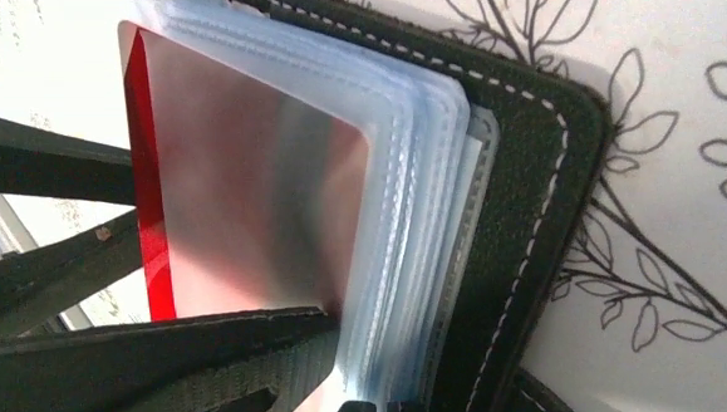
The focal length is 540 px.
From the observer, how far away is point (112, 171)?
11.2cm

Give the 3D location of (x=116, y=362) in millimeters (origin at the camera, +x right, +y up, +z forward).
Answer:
(-28, -18, 61)

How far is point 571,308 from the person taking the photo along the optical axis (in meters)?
0.069

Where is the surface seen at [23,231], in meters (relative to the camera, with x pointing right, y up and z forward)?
(-0.233, -0.018, 0.372)

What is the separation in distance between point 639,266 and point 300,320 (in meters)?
0.051

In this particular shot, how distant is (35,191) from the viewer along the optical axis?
0.106m

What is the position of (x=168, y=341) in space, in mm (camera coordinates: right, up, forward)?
(-25, -17, 68)

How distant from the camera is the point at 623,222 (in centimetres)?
6.1

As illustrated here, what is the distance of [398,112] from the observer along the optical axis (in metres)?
0.071

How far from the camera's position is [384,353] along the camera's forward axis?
0.085 metres

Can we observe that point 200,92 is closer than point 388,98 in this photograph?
No

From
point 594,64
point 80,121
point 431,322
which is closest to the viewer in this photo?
point 594,64

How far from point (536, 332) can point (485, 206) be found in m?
0.020

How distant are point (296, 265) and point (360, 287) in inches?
0.60

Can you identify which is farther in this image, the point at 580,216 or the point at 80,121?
the point at 80,121

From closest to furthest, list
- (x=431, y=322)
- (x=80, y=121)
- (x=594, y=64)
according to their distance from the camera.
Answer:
1. (x=594, y=64)
2. (x=431, y=322)
3. (x=80, y=121)

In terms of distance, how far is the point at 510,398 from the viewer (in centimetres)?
7.7

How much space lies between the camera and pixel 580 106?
2.32 inches

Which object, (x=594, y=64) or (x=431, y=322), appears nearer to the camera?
(x=594, y=64)

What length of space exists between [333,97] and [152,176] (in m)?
0.054

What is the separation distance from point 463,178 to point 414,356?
3.0cm

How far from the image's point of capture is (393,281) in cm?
7.9

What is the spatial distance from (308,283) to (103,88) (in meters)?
0.114
